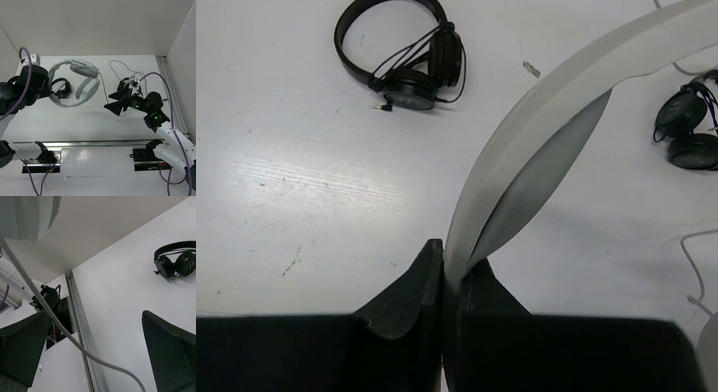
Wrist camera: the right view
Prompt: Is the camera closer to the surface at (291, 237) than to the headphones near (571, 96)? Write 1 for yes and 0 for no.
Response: 0

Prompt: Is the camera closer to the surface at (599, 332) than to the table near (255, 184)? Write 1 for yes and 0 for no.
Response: 1

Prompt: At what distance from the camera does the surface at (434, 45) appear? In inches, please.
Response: Roughly 19.0 in.

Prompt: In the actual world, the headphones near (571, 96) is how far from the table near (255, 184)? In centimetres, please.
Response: 48.9 cm or so.

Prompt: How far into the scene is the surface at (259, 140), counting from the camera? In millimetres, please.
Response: That's 494 mm.

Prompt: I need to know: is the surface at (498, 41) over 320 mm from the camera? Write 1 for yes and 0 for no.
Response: 1

